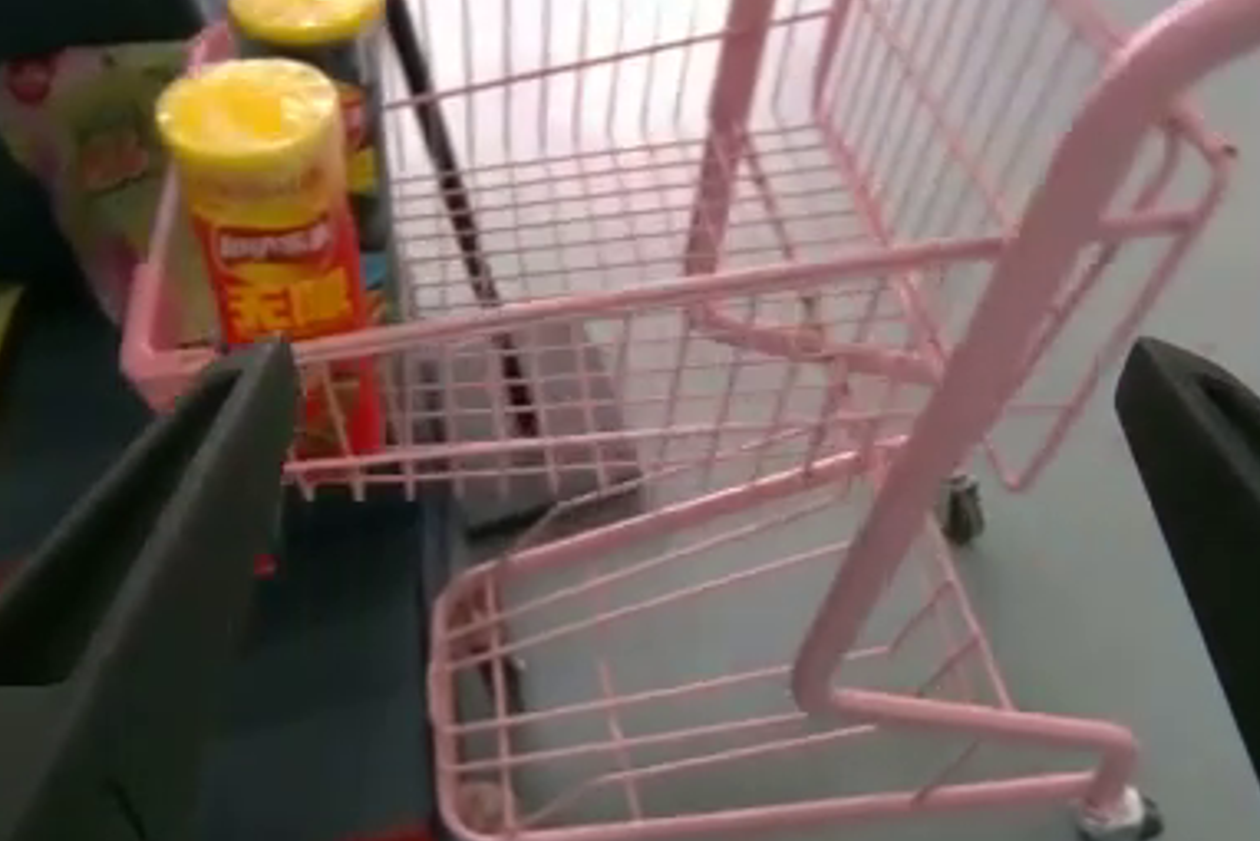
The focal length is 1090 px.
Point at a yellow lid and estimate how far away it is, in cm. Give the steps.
Location: (305, 1)
Opposite edges: (229, 0), (384, 0)
Size in pixels = 384 - 229 = 155 px
Physical size ≈ 6.8 cm
Distance from the camera = focal length * physical size / size in pixels = 1090 * 6.8 / 155 = 47.8 cm
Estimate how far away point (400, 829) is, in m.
0.954
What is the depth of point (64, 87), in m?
0.717
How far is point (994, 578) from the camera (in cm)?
118.7
